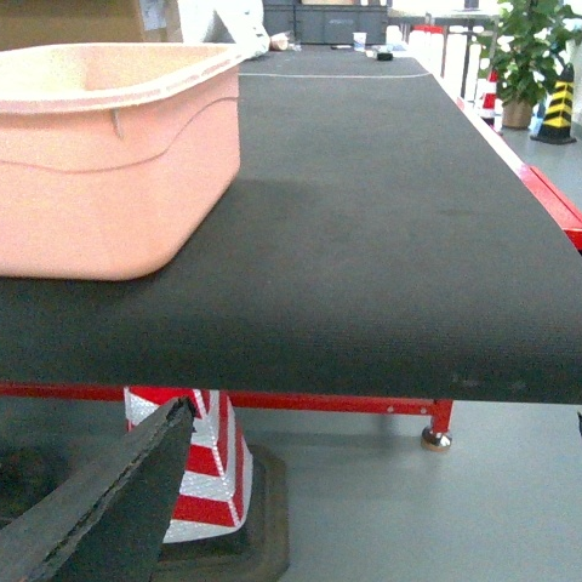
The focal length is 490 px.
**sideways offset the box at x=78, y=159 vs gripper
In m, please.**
left: 0.18 meters

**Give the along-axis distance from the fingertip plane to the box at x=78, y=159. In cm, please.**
23 centimeters

